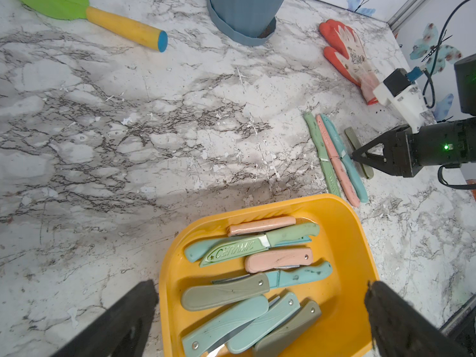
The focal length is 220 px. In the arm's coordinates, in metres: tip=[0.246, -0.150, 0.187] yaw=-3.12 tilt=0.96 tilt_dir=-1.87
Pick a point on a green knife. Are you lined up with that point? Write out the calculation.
Green knife: pixel (238, 248)
Where the gripper would land if it went straight down: (193, 278)
Gap right in the image ≈ 0.047 m
Gap up in the image ≈ 0.031 m
Image right, in the arm's axes = (cos(yaw), sin(yaw)) = (cos(-3.12), sin(-3.12)) = (-1.000, -0.022)
Image up, in the arm's axes = (-sin(yaw), cos(yaw)) = (0.022, -1.000)
Move = gap right × image right + gap up × image up = 0.047 × (-1.000, -0.022) + 0.031 × (0.022, -1.000) = (-0.046, -0.032) m
Target = tip + move = (0.246, -0.150) + (-0.046, -0.032) = (0.200, -0.182) m
Distance to move = √((-0.046)² + (-0.032)²) = 0.056 m
Lined up (within 0.02 m)? 0.056 ≥ 0.02, so no
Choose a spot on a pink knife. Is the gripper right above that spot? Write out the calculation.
Pink knife: pixel (344, 181)
Where the gripper would land if it went straight down: (193, 278)
Gap right in the image ≈ 0.242 m
Gap up in the image ≈ 0.142 m
Image right, in the arm's axes = (cos(yaw), sin(yaw)) = (cos(-3.12), sin(-3.12)) = (-1.000, -0.022)
Image up, in the arm's axes = (-sin(yaw), cos(yaw)) = (0.022, -1.000)
Move = gap right × image right + gap up × image up = 0.242 × (-1.000, -0.022) + 0.142 × (0.022, -1.000) = (-0.239, -0.147) m
Target = tip + move = (0.246, -0.150) + (-0.239, -0.147) = (0.007, -0.297) m
Distance to move = √((-0.239)² + (-0.147)²) = 0.281 m
Lined up (within 0.02 m)? 0.281 ≥ 0.02, so no
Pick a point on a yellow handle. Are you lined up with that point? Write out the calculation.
Yellow handle: pixel (143, 34)
Where the gripper would land if it went straight down: (193, 278)
Gap right in the image ≈ -0.103 m
Gap up in the image ≈ 0.279 m
Image right, in the arm's axes = (cos(yaw), sin(yaw)) = (cos(-3.12), sin(-3.12)) = (-1.000, -0.022)
Image up, in the arm's axes = (-sin(yaw), cos(yaw)) = (0.022, -1.000)
Move = gap right × image right + gap up × image up = -0.103 × (-1.000, -0.022) + 0.279 × (0.022, -1.000) = (0.109, -0.277) m
Target = tip + move = (0.246, -0.150) + (0.109, -0.277) = (0.355, -0.427) m
Distance to move = √(0.109² + (-0.277)²) = 0.298 m
Lined up (within 0.02 m)? 0.298 ≥ 0.02, so no
